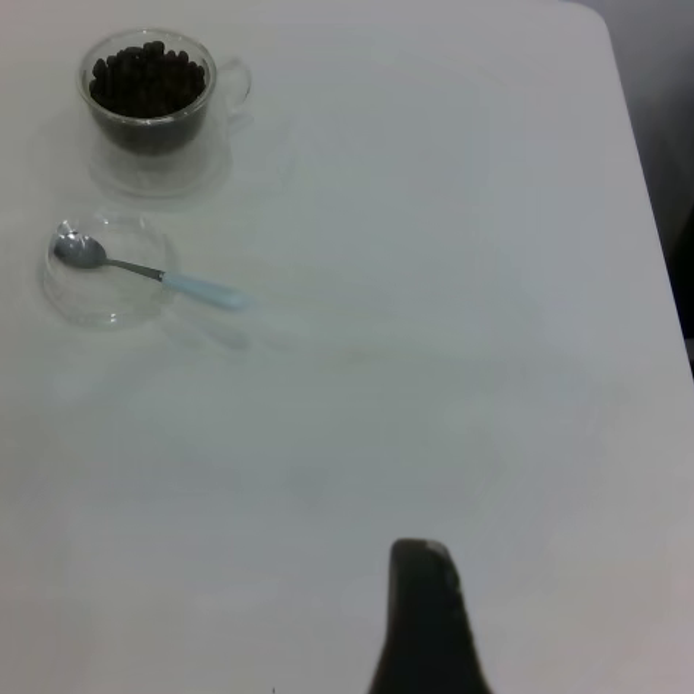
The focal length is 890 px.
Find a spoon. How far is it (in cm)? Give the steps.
Location: (81, 252)
Opposite edges: (58, 240), (234, 311)
Span in pixels = √((234 − 58)² + (311 − 240)²) = 190 px
Physical span ≈ 12.5 cm
Depth = focal length × physical span ÷ span in pixels = 890 × 12.5 ÷ 190 = 58.6 cm
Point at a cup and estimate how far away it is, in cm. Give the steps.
Location: (155, 157)
Opposite edges: (133, 192), (177, 32)
Span in pixels = √((177 − 133)² + (192 − 32)²) = 166 px
Physical span ≈ 10.7 cm
Depth = focal length × physical span ÷ span in pixels = 890 × 10.7 ÷ 166 = 57.4 cm
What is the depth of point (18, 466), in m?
0.497
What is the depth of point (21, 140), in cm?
62.7
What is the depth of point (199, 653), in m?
0.447
